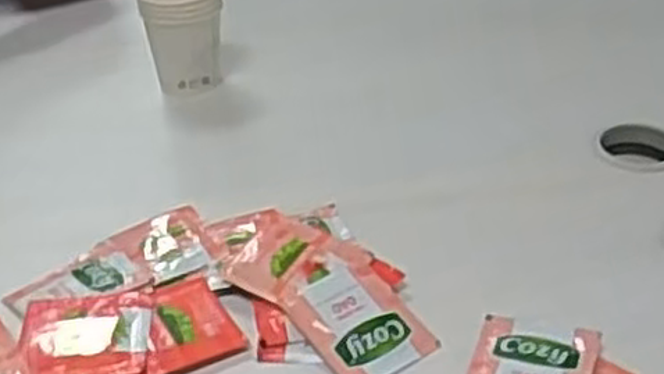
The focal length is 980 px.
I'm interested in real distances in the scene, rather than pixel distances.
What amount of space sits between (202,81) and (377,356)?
351 millimetres

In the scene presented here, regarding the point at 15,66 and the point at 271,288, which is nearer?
the point at 271,288

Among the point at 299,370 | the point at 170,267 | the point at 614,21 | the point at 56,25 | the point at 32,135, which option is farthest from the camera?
the point at 614,21

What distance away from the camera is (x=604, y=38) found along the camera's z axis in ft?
3.410

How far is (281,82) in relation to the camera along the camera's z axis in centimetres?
82.4

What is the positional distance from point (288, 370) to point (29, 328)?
0.152 metres

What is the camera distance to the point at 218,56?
82.2cm

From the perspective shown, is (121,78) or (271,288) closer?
(271,288)

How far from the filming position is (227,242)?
631mm

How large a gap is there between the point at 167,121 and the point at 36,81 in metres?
0.130

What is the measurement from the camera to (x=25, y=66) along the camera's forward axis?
856 mm

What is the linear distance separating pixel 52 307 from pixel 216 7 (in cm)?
32.2

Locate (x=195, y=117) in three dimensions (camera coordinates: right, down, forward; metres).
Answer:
(-0.112, -0.057, 0.800)

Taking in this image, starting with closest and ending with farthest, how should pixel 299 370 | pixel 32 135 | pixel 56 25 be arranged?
pixel 299 370 → pixel 32 135 → pixel 56 25

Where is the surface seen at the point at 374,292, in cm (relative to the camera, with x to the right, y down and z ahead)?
(2.5, 6.3, 58.6)

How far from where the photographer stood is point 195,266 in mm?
612

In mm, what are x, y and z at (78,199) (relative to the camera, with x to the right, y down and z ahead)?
(-194, 10, 747)

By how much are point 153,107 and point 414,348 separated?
1.153ft

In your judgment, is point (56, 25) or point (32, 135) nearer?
point (32, 135)

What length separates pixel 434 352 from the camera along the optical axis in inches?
22.06

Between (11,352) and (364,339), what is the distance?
0.199 m

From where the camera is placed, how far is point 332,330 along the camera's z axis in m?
0.561

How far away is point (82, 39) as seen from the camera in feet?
2.915
